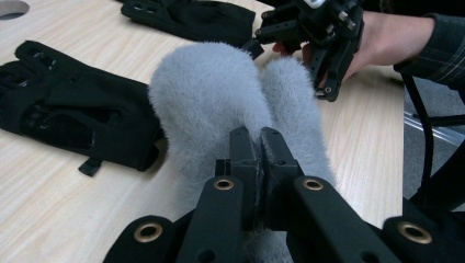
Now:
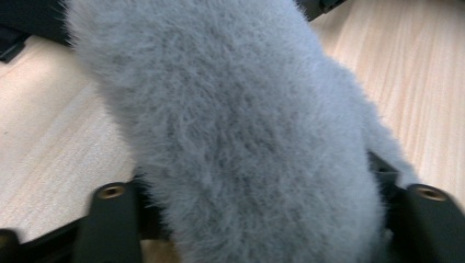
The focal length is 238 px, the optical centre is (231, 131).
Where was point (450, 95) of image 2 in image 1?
[374, 169]
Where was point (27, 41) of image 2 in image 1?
[101, 164]
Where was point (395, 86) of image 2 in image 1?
[330, 166]
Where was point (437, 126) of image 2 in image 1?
[363, 193]
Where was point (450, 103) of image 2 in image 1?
[374, 175]
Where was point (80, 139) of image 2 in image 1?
[126, 218]
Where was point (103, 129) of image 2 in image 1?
[139, 212]
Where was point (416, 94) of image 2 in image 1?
[346, 171]
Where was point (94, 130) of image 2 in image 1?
[134, 213]
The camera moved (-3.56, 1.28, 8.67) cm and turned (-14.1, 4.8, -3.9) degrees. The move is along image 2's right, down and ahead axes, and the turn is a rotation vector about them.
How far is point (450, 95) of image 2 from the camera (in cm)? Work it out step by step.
Same point in image 1: (374, 169)
Lens distortion: small
Corrected for the turn = (374, 169) rotated by (14.1, -4.8, 3.9) degrees = (346, 118)
Parallax in x = 346 − 450 = -104 px
Pixels from centre = 346 − 231 = 115 px
Depth = (focal length × move right − pixels from centre × move ahead) / parallax = (238 × (-3.56) − 115 × 8.67) / (-104) = (-847.28 − 997.05) / (-104) = -1844.33 / (-104) = 17.7 cm
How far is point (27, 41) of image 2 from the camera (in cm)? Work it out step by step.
Same point in image 1: (101, 164)
Lens distortion: small
Corrected for the turn = (101, 164) rotated by (14.1, -4.8, 3.9) degrees = (74, 95)
Parallax in y = 95 − 41 = 54 px
Pixels from centre = 95 − 131 = -36 px
Depth = (focal length × move down − pixels from centre × move ahead) / parallax = (238 × 1.28 − (-36) × 8.67) / 54 = (304.64 − (-312.12)) / 54 = 616.76 / 54 = 11.4 cm
